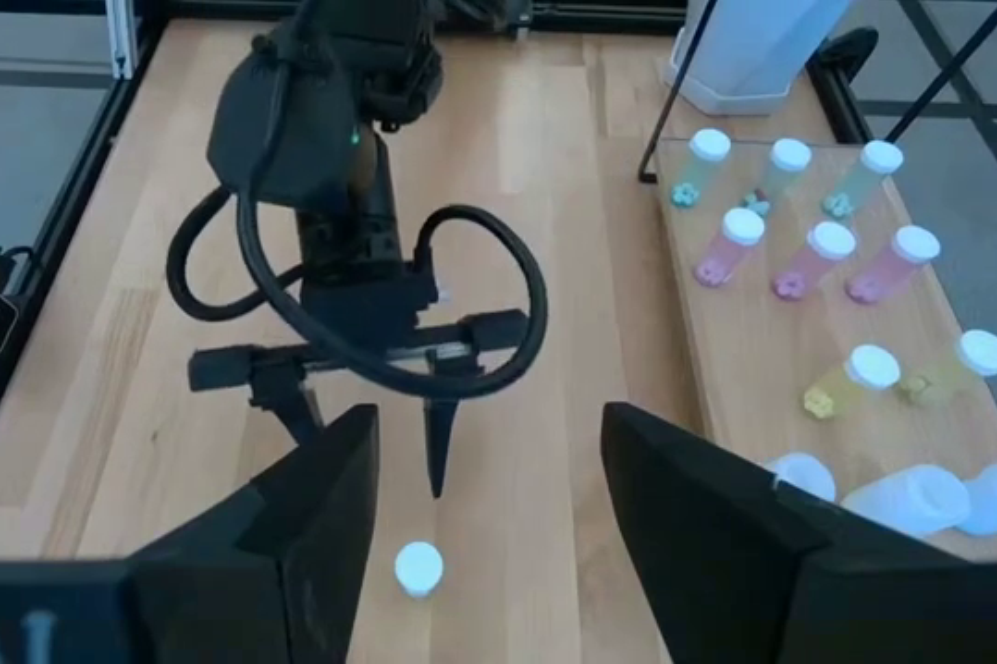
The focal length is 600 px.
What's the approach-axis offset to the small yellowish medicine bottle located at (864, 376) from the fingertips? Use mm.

The small yellowish medicine bottle located at (864, 376): 214 millimeters.

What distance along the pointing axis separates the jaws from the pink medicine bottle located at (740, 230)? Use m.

Close to 0.299 meters.

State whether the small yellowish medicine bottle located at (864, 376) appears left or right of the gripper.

Right, I think.

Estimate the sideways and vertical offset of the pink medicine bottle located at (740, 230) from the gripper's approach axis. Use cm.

The alignment correction needed for the pink medicine bottle located at (740, 230) in the end effector's frame is 19.5 centimeters to the right and 2.7 centimeters down.

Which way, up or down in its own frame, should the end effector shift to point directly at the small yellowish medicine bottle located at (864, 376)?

In the gripper's frame, the vertical direction toward the small yellowish medicine bottle located at (864, 376) is down.

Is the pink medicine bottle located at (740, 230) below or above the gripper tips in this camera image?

In the camera image, the pink medicine bottle located at (740, 230) is above the gripper tips.

